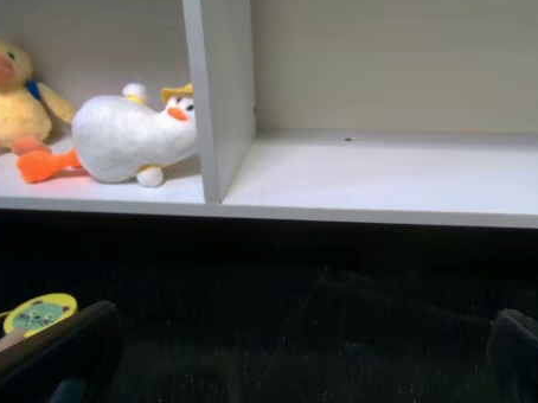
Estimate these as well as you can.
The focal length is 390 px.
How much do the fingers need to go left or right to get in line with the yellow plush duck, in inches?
left: 12.1
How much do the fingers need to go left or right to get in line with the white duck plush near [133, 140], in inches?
left: 6.2
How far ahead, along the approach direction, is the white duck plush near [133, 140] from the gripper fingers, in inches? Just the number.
9.7
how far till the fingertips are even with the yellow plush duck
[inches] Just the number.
12.2
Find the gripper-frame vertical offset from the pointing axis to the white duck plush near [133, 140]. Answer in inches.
down: 1.8
